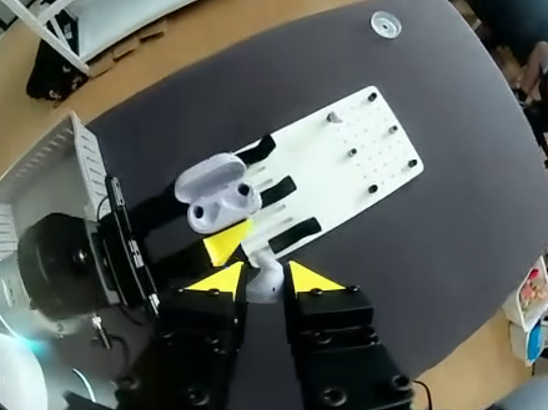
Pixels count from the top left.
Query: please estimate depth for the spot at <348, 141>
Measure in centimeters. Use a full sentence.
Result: Along the camera's viewing axis, the spot at <348, 141> is 36.7 centimeters out.
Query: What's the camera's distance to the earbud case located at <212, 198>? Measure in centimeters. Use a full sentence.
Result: The depth of the earbud case located at <212, 198> is 16.7 centimeters.
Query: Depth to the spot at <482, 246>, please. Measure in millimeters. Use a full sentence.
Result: The distance between the lens and the spot at <482, 246> is 361 millimeters.
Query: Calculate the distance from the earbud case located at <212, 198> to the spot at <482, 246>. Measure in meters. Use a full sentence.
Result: The distance from the earbud case located at <212, 198> to the spot at <482, 246> is 0.462 meters.
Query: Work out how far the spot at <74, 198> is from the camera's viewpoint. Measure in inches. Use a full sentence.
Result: Seen from the camera, the spot at <74, 198> lies at a depth of 14.8 inches.
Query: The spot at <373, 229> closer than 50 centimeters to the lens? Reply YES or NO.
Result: YES
